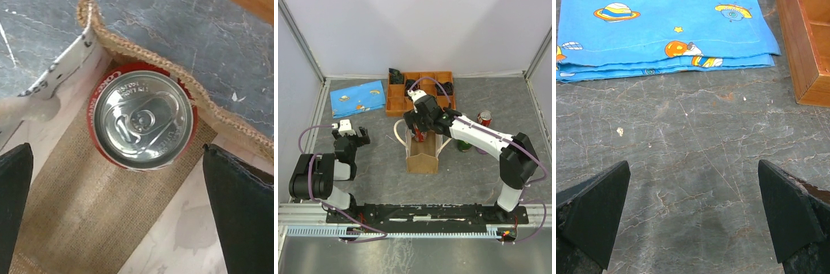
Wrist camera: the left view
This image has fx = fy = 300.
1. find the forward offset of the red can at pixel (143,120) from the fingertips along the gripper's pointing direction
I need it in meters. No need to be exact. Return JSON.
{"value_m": 0.02}
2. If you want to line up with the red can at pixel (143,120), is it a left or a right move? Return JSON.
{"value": "right"}
